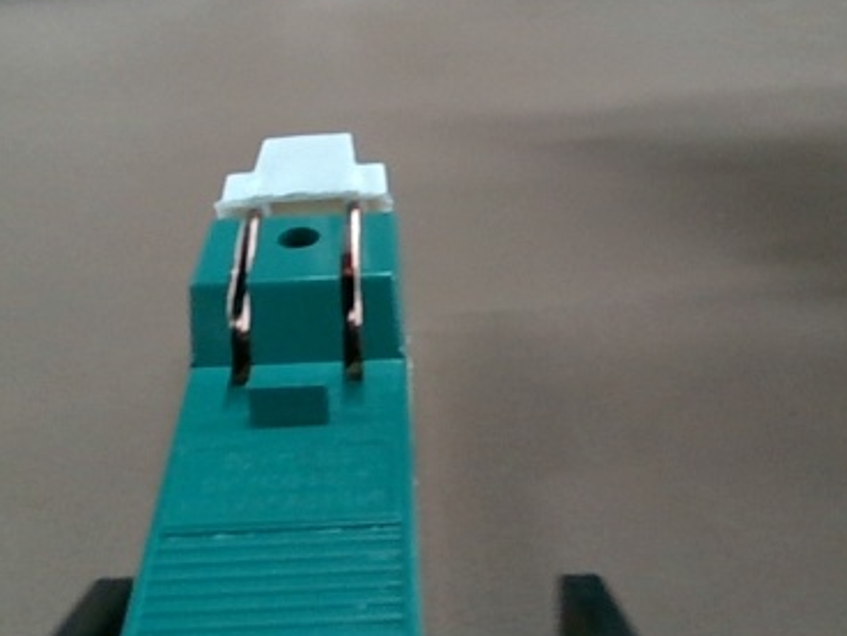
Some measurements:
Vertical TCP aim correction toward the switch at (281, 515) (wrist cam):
Up.
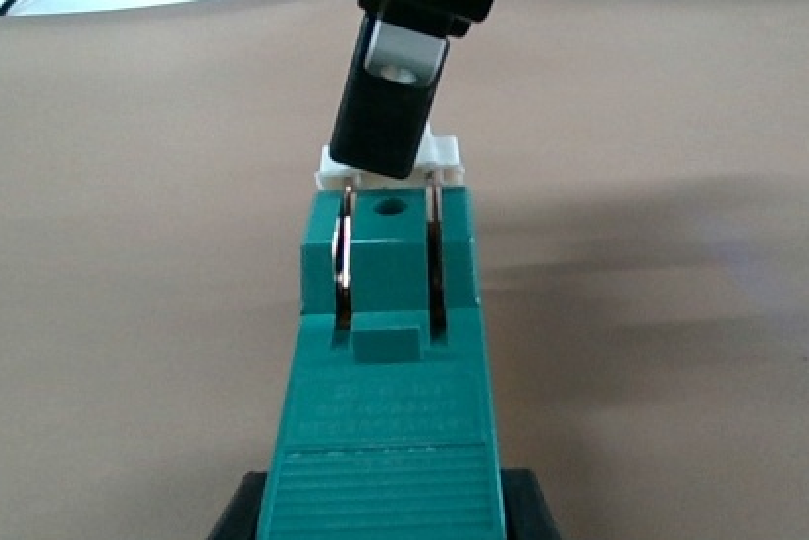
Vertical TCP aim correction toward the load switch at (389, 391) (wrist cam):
Up.
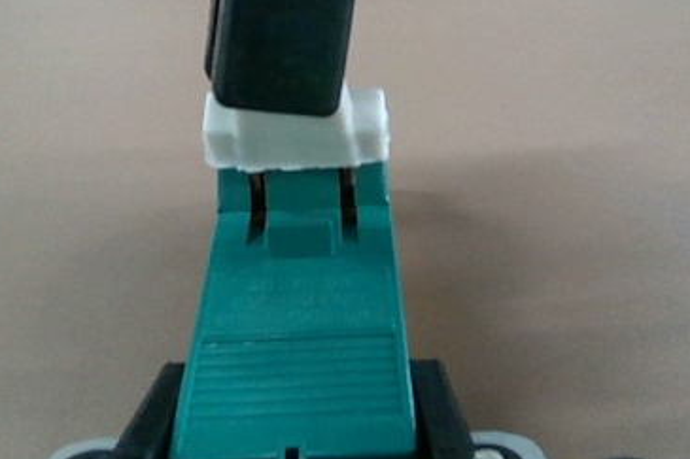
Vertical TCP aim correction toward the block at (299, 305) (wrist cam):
Up.
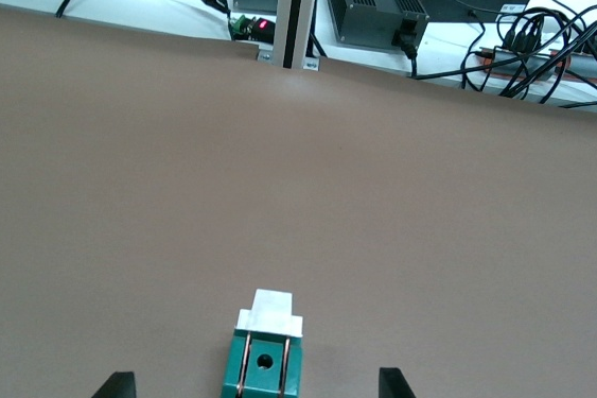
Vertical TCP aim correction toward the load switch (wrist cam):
Down.
